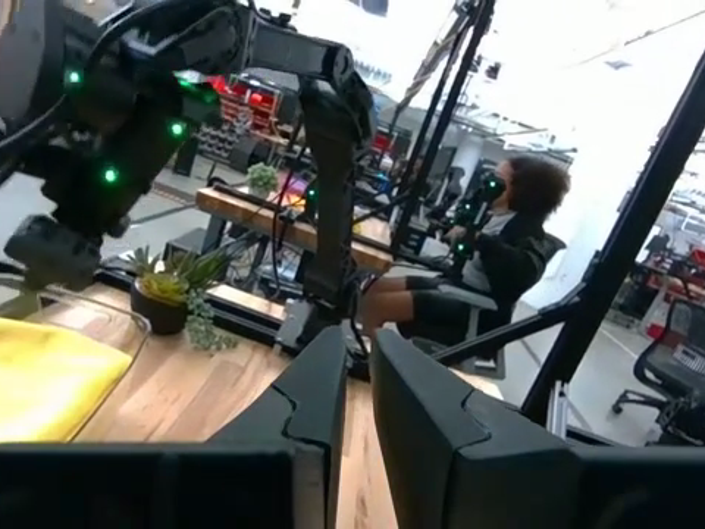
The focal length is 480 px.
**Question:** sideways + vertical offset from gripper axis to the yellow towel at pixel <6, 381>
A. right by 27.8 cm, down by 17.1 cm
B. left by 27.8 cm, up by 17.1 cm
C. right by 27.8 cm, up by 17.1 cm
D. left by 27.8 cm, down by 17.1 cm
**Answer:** D.

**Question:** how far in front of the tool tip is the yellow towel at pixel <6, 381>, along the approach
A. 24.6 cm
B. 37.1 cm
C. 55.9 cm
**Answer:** A.

